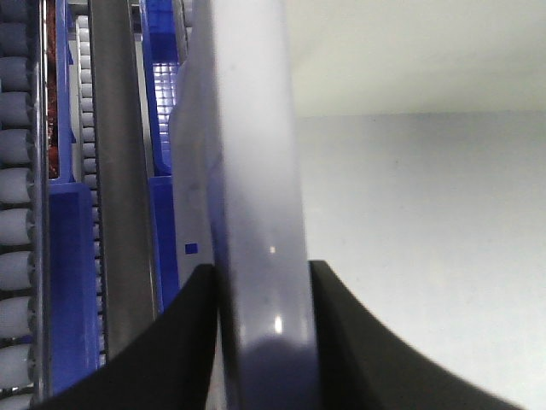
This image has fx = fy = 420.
Compute the depth of the spot at pixel <173, 349> in camera coordinates. Reply in plain English.
Answer: The depth is 0.076 meters.
From this vantage point, how far off is the spot at pixel <262, 66>? Reply in plain English.
Answer: The spot at pixel <262, 66> sits about 0.090 meters away.
Please tell me the depth of the spot at pixel <34, 307> as seen from the camera. Reply in plain English.
Answer: The spot at pixel <34, 307> sits about 0.314 meters away.
From the camera, how far is the spot at pixel <194, 385>? Reply in plain English.
Answer: The depth is 0.078 meters.
What's farther from the viewpoint: the spot at pixel <218, 67> or the spot at pixel <41, 160>? Reply in plain English.
Answer: It's the spot at pixel <41, 160>.
Can you tell how far the spot at pixel <157, 340> is from the camera? Reply in plain English.
Answer: It's about 0.079 meters away.
